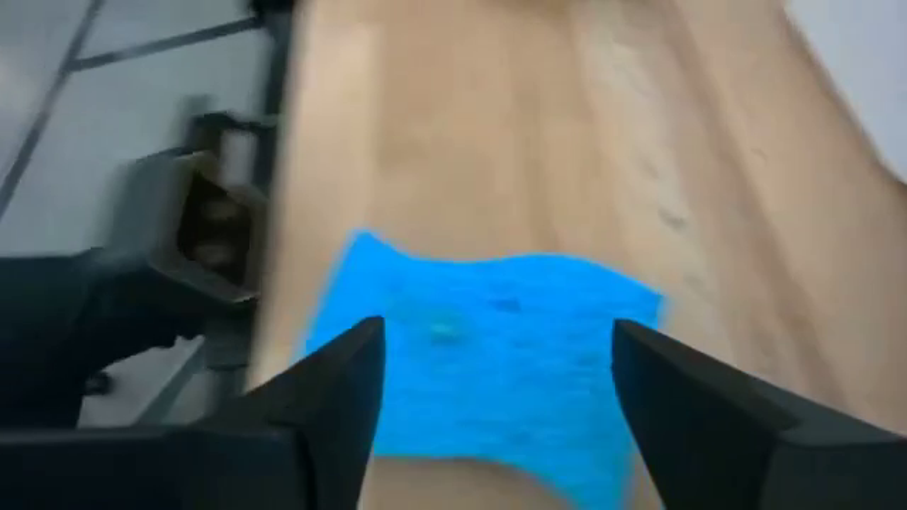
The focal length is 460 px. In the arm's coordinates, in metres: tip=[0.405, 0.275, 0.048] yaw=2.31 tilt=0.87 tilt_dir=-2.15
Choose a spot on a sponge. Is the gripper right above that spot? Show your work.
Sponge: pixel (482, 397)
Going straight down, the gripper lands at: (527, 376)
Gap right in the picture ≈ -0.015 m
Gap up in the picture ≈ -0.006 m
Picture right, in the arm's axes = (cos(yaw), sin(yaw)) = (cos(2.31), sin(2.31)) = (-0.674, 0.739)
Picture up, in the arm's axes = (-sin(yaw), cos(yaw)) = (-0.739, -0.674)
Move = gap right × picture right + gap up × picture up = -0.015 × (-0.674, 0.739) + (-0.006) × (-0.739, -0.674) = (0.015, -0.007) m
New position = tip + move = (0.405, 0.275) + (0.015, -0.007) = (0.420, 0.268) m
Distance to move = √(0.015² + (-0.007)²) = 0.017 m
Lined up (within 0.02 m)? 0.017 < 0.02, so yes
